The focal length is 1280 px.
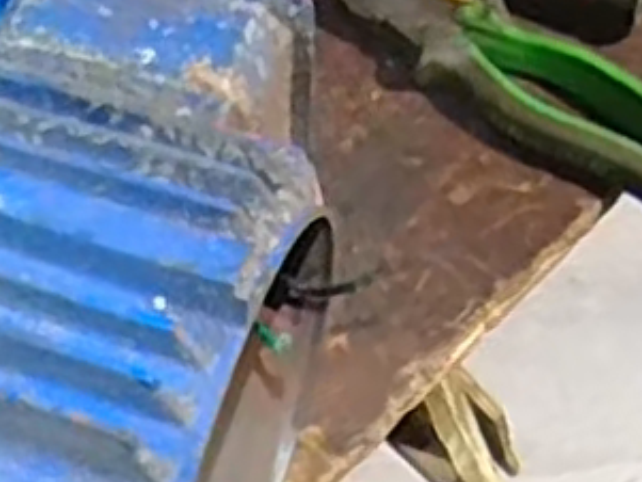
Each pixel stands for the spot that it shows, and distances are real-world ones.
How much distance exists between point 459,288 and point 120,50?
170 mm

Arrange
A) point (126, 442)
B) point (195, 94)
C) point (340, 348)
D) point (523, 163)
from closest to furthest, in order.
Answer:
1. point (126, 442)
2. point (195, 94)
3. point (340, 348)
4. point (523, 163)

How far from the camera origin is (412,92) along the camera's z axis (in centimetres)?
54.3

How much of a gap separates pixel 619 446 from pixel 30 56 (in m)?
0.883

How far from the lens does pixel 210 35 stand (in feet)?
1.282

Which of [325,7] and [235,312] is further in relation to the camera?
[325,7]

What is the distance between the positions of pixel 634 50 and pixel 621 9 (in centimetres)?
2.9

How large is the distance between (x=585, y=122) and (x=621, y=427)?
69.8cm

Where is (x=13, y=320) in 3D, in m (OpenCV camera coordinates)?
(-0.075, 0.019, 0.306)

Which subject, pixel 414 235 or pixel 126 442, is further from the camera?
pixel 414 235

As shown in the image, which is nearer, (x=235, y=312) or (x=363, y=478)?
(x=235, y=312)

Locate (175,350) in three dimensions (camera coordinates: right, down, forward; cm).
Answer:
(-3.4, 2.6, 29.9)

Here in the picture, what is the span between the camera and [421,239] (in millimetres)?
502

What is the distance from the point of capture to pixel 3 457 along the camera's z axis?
0.993 ft

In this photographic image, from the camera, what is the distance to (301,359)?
42.5 cm

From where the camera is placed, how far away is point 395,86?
54.7 centimetres

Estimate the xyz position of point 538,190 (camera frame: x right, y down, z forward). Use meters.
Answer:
(0.086, -0.020, 0.514)

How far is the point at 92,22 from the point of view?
394mm

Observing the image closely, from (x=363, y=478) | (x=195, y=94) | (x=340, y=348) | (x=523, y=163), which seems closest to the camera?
(x=195, y=94)

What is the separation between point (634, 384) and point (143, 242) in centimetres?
94.7

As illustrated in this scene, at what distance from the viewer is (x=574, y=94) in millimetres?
535

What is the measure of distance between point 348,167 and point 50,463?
246 mm

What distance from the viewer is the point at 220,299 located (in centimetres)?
29.9
